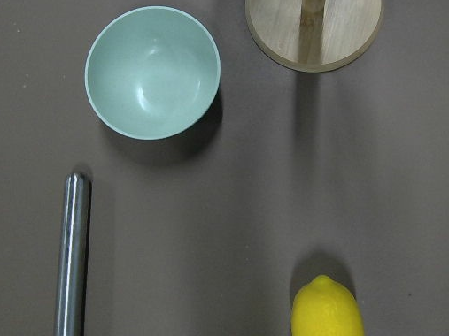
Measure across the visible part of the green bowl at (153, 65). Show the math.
True size ~ 13.3 cm
Opposite edges: (152, 6), (152, 139)
Size in pixels = 139 - 6 = 133 px
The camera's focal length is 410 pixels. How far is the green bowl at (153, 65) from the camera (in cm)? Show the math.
Depth = focal length * true size / size in pixels = 410 * 13.3 / 133 = 41.0 cm
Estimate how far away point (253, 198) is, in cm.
42.5
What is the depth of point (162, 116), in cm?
43.9
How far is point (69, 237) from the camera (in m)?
0.412
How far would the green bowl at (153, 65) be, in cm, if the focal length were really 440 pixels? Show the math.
Depth = focal length * true size / size in pixels = 440 * 13.3 / 133 = 44.0 cm
